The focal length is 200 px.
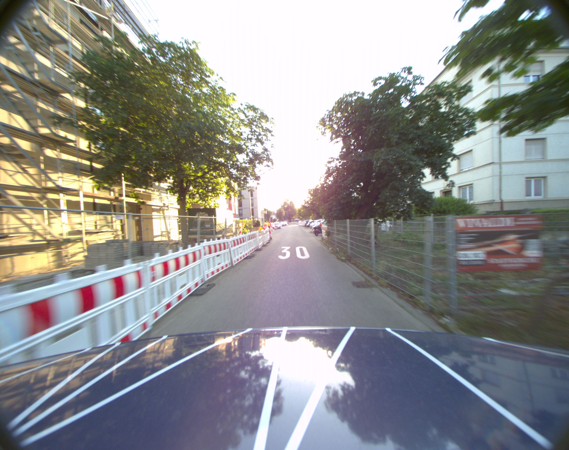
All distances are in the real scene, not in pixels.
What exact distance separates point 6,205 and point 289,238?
53.6ft

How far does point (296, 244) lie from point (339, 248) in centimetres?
493

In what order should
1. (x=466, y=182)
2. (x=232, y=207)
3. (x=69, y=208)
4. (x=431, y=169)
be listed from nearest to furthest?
(x=431, y=169), (x=69, y=208), (x=466, y=182), (x=232, y=207)

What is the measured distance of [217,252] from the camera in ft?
20.4

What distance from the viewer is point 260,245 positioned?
39.5 ft

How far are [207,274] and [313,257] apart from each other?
5048 millimetres

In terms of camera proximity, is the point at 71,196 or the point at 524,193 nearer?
the point at 71,196

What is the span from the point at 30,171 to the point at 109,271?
4.54 m

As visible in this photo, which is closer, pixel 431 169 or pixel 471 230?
pixel 471 230

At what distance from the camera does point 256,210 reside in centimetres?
6111

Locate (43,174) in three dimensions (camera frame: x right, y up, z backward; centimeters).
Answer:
(-1054, 229, -868)

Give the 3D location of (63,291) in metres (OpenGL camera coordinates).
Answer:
(-6.23, -1.80, -5.62)

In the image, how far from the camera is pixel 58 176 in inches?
366

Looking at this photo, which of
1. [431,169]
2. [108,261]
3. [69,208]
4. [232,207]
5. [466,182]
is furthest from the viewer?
[232,207]

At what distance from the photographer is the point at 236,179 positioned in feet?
36.9

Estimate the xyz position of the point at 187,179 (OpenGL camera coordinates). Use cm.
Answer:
(-553, 270, -1127)

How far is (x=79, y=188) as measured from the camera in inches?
402

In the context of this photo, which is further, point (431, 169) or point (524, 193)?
point (524, 193)

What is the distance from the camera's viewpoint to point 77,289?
5.80m

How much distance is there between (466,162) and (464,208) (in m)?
6.59

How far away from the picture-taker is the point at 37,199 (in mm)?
8447

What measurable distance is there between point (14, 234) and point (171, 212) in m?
10.1

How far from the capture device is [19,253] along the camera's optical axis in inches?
308
